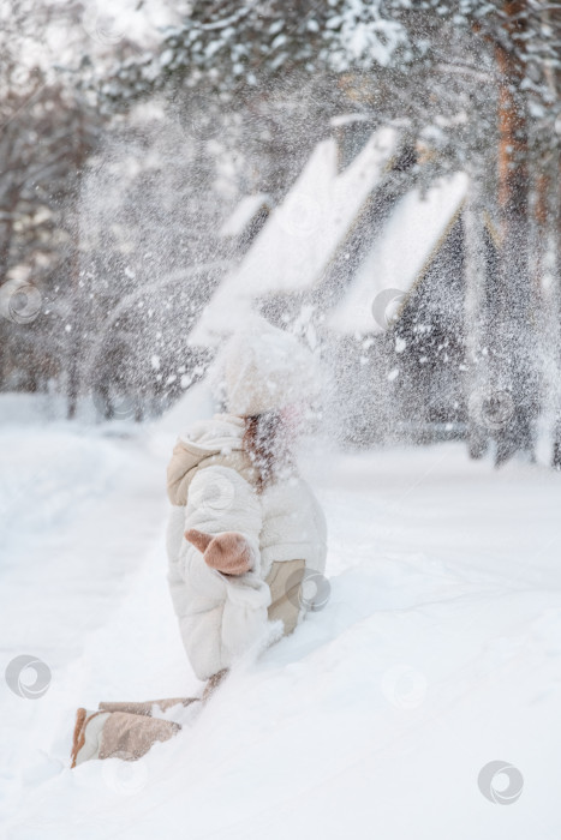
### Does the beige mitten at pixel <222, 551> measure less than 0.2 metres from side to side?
Yes.

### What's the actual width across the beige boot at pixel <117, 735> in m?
0.12 metres.

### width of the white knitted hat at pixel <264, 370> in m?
0.27 metres.

